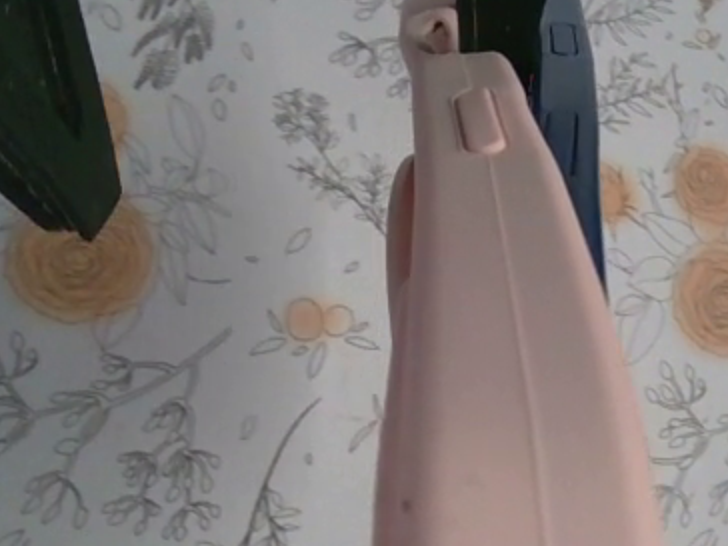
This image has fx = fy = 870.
Query: What's the distance to the pink phone case at pixel <519, 487> from the camera position? Use a full sentence.
Result: The depth of the pink phone case at pixel <519, 487> is 5.7 centimetres.
Query: Okay, the spot at <489, 531> versus the spot at <67, 545>: which one's closer to the camera? Use a full sentence.
Result: Out of the spot at <489, 531> and the spot at <67, 545>, closest to the camera is the spot at <489, 531>.
Query: From the camera's point of view, is the spot at <711, 443> or the spot at <535, 11> farther away? Use a full sentence.
Result: From the camera's viewpoint, the farther of the spot at <535, 11> and the spot at <711, 443> is the spot at <711, 443>.
Query: Is the spot at <87, 255> more remote from the camera than the spot at <35, 161>?
Result: yes
Query: How far into the scene is the spot at <341, 79>, counting from the camera? Use a full sentence.
Result: In camera coordinates, the spot at <341, 79> has a depth of 28.3 centimetres.
